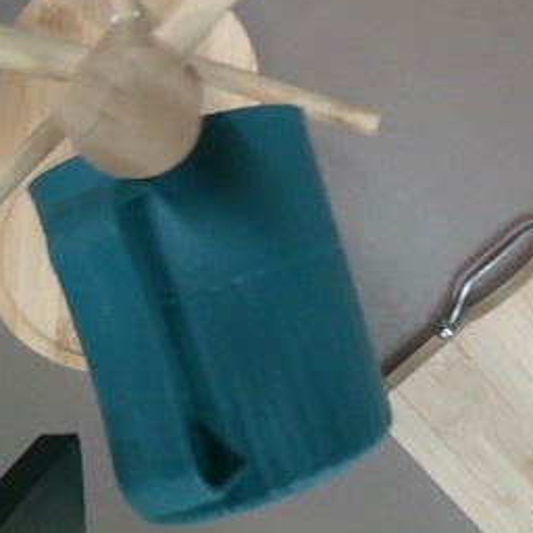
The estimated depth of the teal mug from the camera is 8 in.
